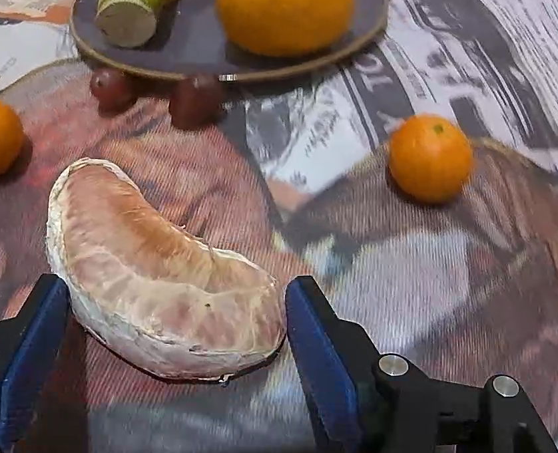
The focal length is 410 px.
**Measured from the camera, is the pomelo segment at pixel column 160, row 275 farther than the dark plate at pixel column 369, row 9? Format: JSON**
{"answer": false}

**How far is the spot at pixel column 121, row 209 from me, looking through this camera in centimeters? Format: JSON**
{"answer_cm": 12.6}

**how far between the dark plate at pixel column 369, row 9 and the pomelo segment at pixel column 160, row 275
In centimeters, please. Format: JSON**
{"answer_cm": 18.4}

